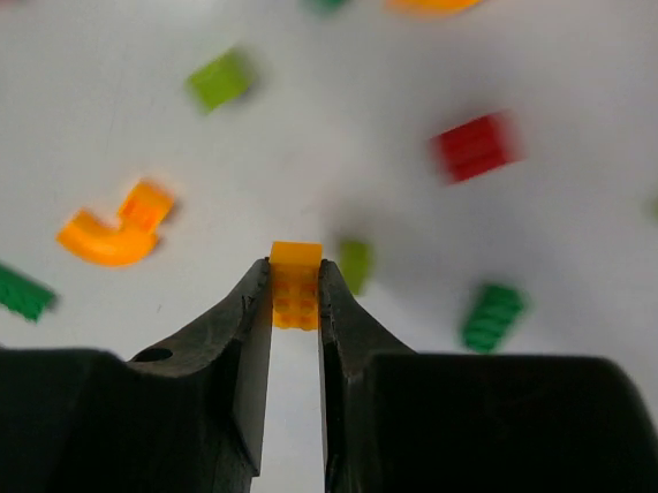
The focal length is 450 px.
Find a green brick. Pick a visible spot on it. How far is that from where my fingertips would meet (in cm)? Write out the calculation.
Where the fingertips would meet: at (295, 270), depth ≈ 14.9 cm
Green brick: at (1, 285), depth ≈ 21.4 cm
Ahead = object depth − fingertip depth = 21.4 − 14.9 = 6.5 cm
Right of the fingertips ≈ -14.3 cm
Down from the fingertips ≈ 1.5 cm
Distance = √(ahead² + right² + down²) = √(6.5² + (-14.3)² + 1.5²) = 15.8 cm
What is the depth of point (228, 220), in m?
0.189
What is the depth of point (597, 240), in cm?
17.5
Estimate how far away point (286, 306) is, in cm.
14.9
